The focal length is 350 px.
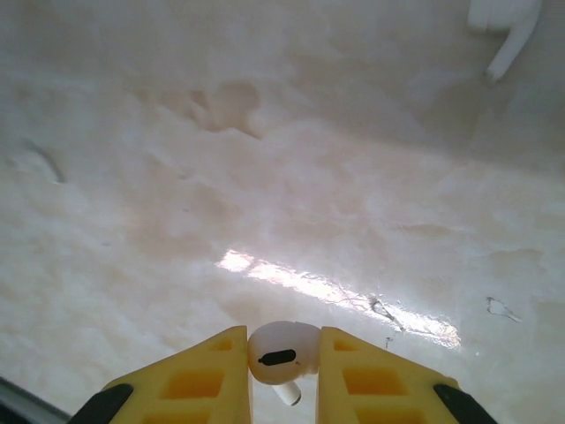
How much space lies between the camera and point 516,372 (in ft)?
0.524

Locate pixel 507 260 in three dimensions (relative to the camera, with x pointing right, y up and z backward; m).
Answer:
(0.097, -0.019, -0.149)

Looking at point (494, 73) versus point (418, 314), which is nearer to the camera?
point (494, 73)

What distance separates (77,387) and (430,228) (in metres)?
0.301

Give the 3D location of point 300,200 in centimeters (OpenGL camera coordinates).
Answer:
(0.9, 0.7, -17.5)

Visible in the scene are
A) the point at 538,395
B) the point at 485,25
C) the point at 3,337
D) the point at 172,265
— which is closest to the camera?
the point at 485,25

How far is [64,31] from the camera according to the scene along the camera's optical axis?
0.199 meters

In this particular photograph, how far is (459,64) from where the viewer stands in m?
0.138

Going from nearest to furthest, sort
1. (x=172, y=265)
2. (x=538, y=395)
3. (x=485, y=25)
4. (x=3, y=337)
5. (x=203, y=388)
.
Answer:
(x=203, y=388), (x=485, y=25), (x=538, y=395), (x=172, y=265), (x=3, y=337)

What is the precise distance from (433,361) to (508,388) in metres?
0.035

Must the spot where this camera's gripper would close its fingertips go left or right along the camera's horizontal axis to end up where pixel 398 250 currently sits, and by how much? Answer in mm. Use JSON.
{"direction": "right", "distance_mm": 54}

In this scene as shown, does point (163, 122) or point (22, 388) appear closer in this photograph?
point (163, 122)

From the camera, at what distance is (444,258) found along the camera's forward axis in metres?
0.158

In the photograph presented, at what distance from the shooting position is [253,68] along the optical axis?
0.547 feet

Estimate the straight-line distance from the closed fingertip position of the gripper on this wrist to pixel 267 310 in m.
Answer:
0.108

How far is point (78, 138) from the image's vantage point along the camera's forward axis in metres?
0.216

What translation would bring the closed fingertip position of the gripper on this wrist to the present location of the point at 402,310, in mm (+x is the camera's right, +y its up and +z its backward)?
(59, -12, -78)

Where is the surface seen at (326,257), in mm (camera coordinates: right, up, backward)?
(22, -21, -178)

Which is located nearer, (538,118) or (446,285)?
(538,118)

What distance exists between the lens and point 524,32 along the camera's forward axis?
0.419 ft

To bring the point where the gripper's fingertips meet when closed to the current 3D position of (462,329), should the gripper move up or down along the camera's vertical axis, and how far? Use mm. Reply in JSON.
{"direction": "down", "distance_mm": 19}

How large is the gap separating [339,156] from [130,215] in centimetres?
13.6

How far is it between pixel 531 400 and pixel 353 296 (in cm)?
9.3

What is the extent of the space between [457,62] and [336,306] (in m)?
0.125

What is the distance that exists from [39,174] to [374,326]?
0.781 feet

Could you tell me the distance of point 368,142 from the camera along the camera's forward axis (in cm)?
15.7

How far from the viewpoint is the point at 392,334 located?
176mm
